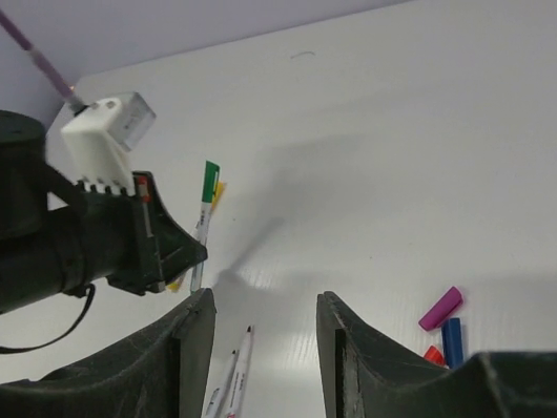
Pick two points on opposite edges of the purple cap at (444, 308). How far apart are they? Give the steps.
True size ~ 4.1 cm
Edge pixels: (424, 329), (459, 293)
Apparent size = sqrt((459 - 424)**2 + (329 - 293)**2) = 50 px
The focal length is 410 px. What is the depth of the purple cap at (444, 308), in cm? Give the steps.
Distance = focal length * true size / apparent size = 410 * 4.1 / 50 = 33.6 cm
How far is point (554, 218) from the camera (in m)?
0.338
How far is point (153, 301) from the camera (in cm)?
46.1
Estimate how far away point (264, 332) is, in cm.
39.1
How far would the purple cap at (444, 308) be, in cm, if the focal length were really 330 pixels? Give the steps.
Distance = focal length * true size / apparent size = 330 * 4.1 / 50 = 27.1 cm
